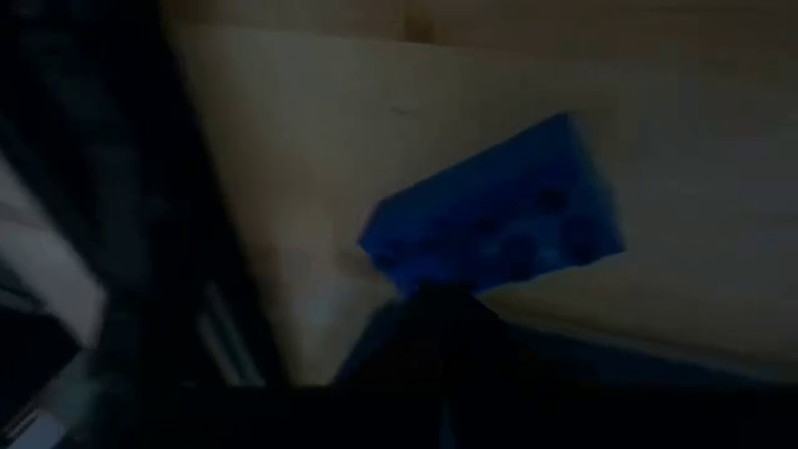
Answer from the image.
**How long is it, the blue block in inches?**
2.5 inches

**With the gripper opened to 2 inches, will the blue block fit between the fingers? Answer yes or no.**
yes

